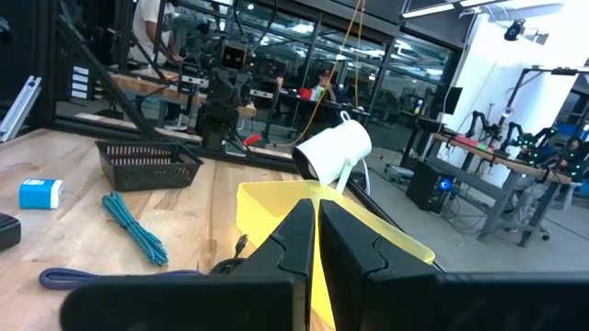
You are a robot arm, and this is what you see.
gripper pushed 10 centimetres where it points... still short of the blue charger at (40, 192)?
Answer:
yes
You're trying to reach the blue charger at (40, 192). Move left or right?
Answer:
left
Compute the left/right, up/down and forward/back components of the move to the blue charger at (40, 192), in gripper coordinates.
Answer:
33.4 centimetres left, 11.2 centimetres down and 24.5 centimetres forward
